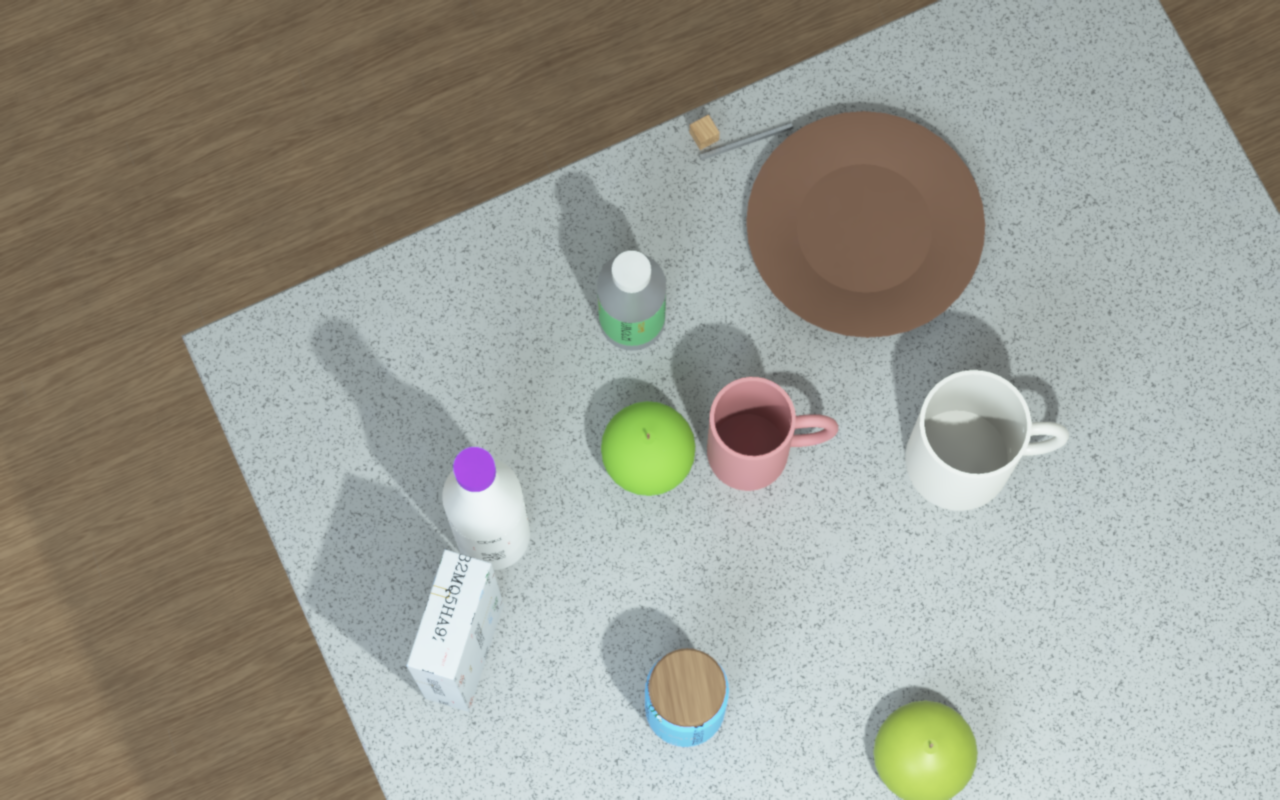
Point <648, 442> — depth?
Answer:
Depth: 2.00 meters.
The box @ <456, 630> — depth?
Answer:
Depth: 1.86 meters.
Point <1169, 588> — depth?
Answer:
Depth: 2.04 meters.
The mug @ <973, 440> — depth?
Answer:
Depth: 2.07 meters.
The jar @ <686, 697> — depth?
Answer:
Depth: 1.90 meters.
Point <271, 376> — depth?
Answer:
Depth: 2.09 meters.
